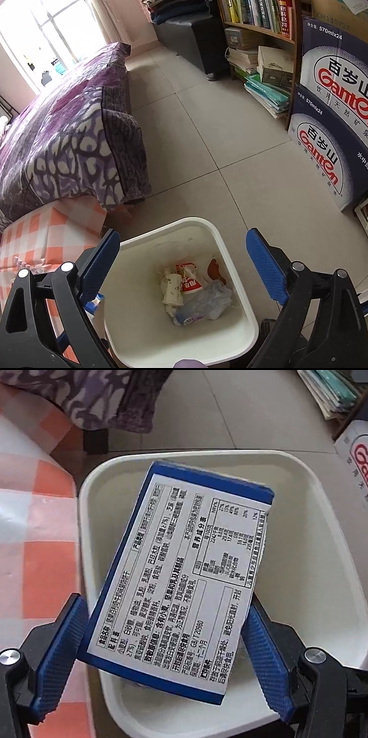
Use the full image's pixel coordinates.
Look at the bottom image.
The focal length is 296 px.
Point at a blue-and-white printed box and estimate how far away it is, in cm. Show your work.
Position in the image: (187, 582)
Opposite edges: (114, 557), (252, 600)
Span in the image = √((252 - 114)² + (600 - 557)²) = 145 px
Actual span ≈ 5.6 cm
Distance = focal length × actual span / span in the image = 296 × 5.6 / 145 = 11.4 cm
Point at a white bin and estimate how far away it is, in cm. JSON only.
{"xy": [335, 543], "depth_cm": 24.4}
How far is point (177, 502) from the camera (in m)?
0.123
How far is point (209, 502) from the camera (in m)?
0.122
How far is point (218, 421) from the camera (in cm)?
67.8
